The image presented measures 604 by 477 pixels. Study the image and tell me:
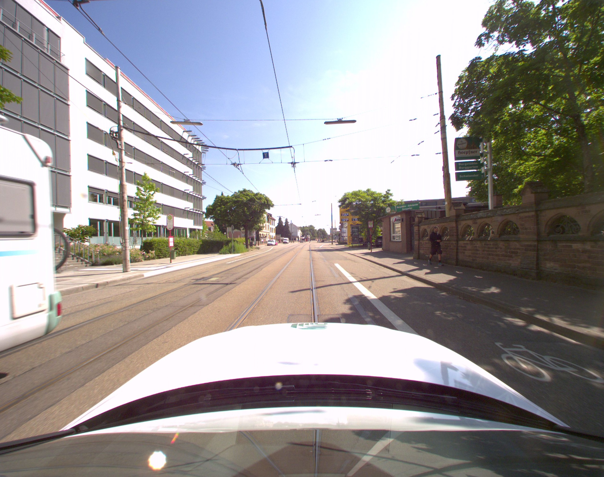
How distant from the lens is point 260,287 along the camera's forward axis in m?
7.53

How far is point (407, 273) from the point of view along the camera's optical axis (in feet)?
31.5

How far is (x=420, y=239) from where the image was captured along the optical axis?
13.5 m

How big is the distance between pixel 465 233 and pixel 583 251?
175 inches

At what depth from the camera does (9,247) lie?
8.25 feet

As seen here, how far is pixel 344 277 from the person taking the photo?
29.7ft

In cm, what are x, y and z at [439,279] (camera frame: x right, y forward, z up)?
(460, 782, -143)

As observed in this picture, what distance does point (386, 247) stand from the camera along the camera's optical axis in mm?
22749

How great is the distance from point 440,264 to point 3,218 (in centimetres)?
1260

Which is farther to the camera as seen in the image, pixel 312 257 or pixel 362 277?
pixel 312 257

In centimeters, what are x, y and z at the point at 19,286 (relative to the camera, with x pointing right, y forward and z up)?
(-326, 257, -56)

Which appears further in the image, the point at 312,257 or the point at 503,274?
the point at 312,257

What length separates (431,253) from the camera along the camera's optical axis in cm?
1097

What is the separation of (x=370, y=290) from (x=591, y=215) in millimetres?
5417

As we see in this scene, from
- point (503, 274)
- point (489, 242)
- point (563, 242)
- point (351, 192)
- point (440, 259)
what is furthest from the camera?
point (351, 192)

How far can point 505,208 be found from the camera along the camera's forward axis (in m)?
7.75

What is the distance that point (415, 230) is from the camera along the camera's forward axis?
1388cm

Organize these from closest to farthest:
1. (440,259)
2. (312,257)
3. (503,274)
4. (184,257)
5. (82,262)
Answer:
(82,262) < (503,274) < (440,259) < (312,257) < (184,257)

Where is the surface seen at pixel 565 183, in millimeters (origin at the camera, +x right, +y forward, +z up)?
(9293, 8112, 1906)

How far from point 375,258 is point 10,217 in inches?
644

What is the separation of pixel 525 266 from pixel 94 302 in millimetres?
10410

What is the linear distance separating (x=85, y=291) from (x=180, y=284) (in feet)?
18.8

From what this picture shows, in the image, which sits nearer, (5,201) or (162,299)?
(5,201)
